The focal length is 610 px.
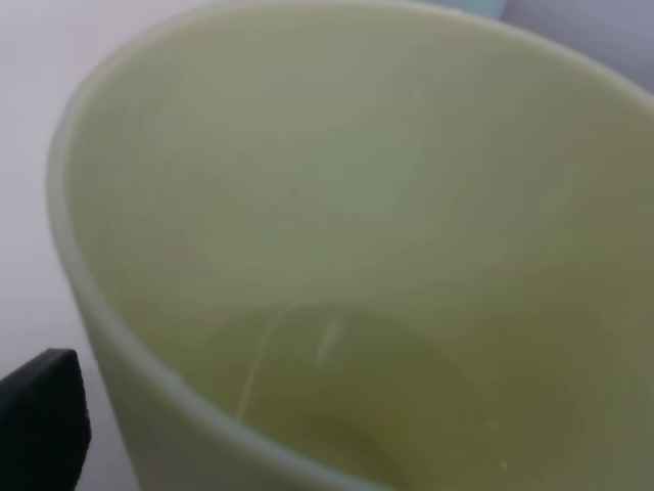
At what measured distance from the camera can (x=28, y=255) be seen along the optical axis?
0.561 feet

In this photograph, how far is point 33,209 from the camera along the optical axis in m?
0.182

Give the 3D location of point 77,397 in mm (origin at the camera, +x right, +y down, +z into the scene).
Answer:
(-47, 28, 117)

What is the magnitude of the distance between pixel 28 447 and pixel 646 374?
10.2cm

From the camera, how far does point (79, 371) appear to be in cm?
11.5

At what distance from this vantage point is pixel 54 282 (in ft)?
0.544

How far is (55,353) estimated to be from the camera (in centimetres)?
11.1

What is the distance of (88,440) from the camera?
0.121 m

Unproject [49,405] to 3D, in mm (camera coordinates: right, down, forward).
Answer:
(-46, 26, 104)

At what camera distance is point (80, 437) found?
0.117 m

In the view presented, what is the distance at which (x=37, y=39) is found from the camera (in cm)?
23.8

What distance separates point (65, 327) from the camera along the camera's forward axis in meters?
0.157

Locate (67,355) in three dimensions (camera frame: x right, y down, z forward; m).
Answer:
(-0.046, 0.019, 0.111)
